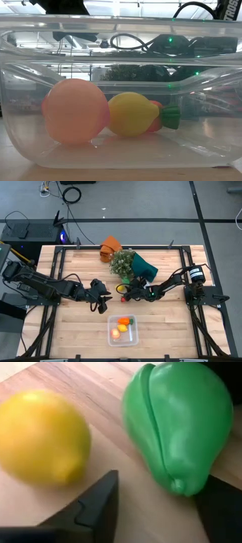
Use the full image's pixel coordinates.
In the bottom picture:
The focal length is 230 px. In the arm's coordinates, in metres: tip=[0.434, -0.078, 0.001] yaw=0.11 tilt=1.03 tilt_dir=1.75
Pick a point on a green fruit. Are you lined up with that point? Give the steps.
Green fruit: pixel (177, 425)
Where the gripper would land if it went straight down: (154, 481)
Gap right in the image ≈ 0.009 m
Gap up in the image ≈ 0.004 m
Image right, in the arm's axes = (cos(yaw), sin(yaw)) = (cos(0.11), sin(0.11)) = (0.994, 0.110)
Image up, in the arm's axes = (-sin(yaw), cos(yaw)) = (-0.110, 0.994)
Move = gap right × image right + gap up × image up = 0.009 × (0.994, 0.110) + 0.004 × (-0.110, 0.994) = (0.009, 0.005) m
New position = tip + move = (0.434, -0.078) + (0.009, 0.005) = (0.443, -0.073) m
Distance to move = √(0.009² + 0.005²) = 0.010 m
Lined up (within 0.02 m)? 0.010 < 0.02, so yes
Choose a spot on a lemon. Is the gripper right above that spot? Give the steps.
Lemon: pixel (39, 438)
Where the gripper would land if it went straight down: (154, 481)
Gap right in the image ≈ -0.045 m
Gap up in the image ≈ 0.005 m
Image right, in the arm's axes = (cos(yaw), sin(yaw)) = (cos(0.11), sin(0.11)) = (0.994, 0.110)
Image up, in the arm's axes = (-sin(yaw), cos(yaw)) = (-0.110, 0.994)
Move = gap right × image right + gap up × image up = -0.045 × (0.994, 0.110) + 0.005 × (-0.110, 0.994) = (-0.045, 0.000) m
New position = tip + move = (0.434, -0.078) + (-0.045, 0.000) = (0.389, -0.078) m
Distance to move = √((-0.045)² + 0.000²) = 0.045 m
Lined up (within 0.02 m)? 0.045 ≥ 0.02, so no
